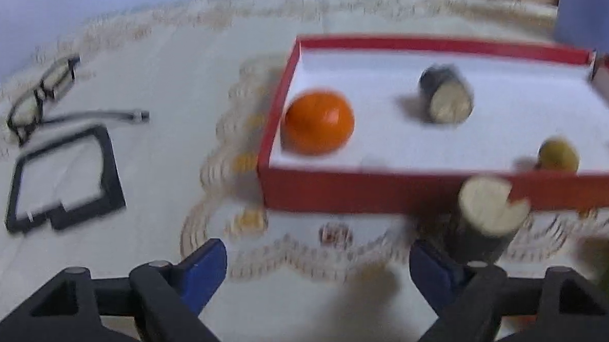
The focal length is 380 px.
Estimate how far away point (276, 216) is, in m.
0.202
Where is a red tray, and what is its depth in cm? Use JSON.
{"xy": [432, 189], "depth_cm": 18.2}
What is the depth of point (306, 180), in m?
0.187
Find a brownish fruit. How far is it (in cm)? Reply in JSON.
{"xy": [558, 153], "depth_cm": 19.9}
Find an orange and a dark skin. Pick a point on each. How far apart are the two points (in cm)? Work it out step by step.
Orange: at (319, 122), depth ≈ 22.7 cm
Dark skin: at (486, 220), depth ≈ 15.4 cm
Difference in the image plane ≈ 8.7 cm
Depth difference = 22.7 − 15.4 = 7.3 cm
Distance = √(difference in the image plane² + depth difference²) = √(8.7² + 7.3²) = 11.4 cm
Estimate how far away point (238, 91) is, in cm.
32.5
